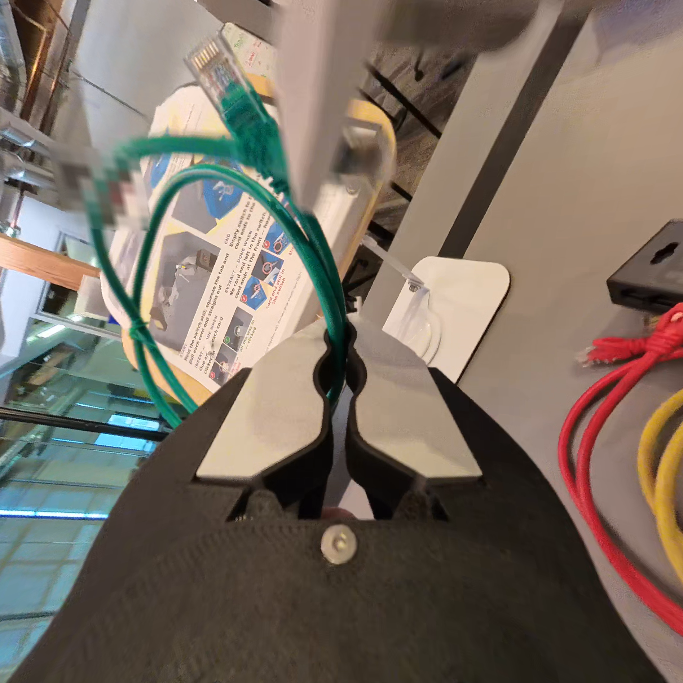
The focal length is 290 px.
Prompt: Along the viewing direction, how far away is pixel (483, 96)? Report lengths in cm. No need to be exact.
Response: Approx. 43 centimetres

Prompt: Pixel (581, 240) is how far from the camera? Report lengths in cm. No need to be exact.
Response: Approx. 25 centimetres

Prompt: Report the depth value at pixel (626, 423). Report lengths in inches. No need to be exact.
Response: Approx. 7 inches

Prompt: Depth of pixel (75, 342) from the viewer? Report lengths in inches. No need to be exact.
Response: Approx. 174 inches

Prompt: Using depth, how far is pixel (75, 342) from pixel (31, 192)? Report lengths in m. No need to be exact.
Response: Approx. 2.32 metres

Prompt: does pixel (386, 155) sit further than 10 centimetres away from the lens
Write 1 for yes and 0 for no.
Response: 1

